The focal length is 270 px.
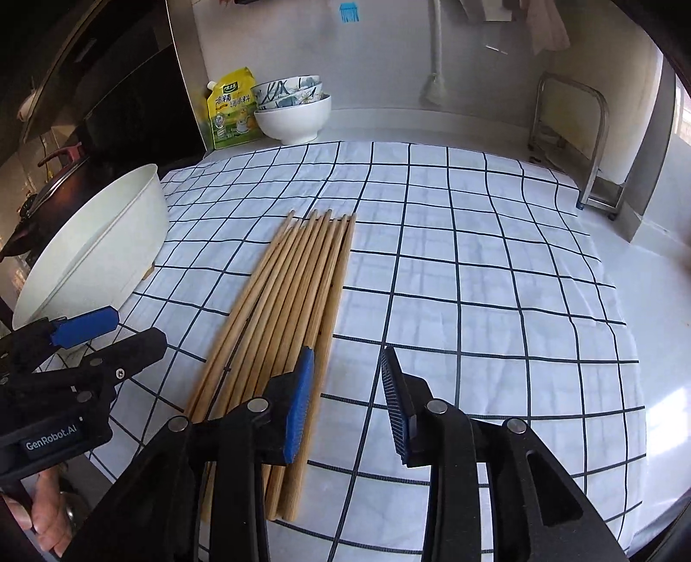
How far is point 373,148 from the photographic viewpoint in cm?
29.6

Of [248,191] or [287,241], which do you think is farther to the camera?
[248,191]

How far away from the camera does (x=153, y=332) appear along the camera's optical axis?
11.2cm

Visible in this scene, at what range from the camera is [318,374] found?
14.7cm

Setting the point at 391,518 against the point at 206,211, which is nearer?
the point at 391,518

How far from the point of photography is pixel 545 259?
0.182 metres

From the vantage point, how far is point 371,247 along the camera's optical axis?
0.692ft

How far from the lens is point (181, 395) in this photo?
0.467 feet

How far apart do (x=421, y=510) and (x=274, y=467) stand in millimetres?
77

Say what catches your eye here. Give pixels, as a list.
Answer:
- basin [99, 255]

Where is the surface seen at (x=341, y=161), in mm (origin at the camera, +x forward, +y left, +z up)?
(308, 6, 170)

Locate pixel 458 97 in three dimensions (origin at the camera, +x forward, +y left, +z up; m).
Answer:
(0.343, -0.199, 0.351)

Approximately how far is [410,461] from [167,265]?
27.5cm

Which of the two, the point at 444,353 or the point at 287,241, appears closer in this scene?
the point at 444,353

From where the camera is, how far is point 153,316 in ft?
0.616

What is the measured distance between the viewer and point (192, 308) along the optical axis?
0.616 ft

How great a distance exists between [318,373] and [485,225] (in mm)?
194

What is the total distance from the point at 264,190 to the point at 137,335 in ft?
0.791
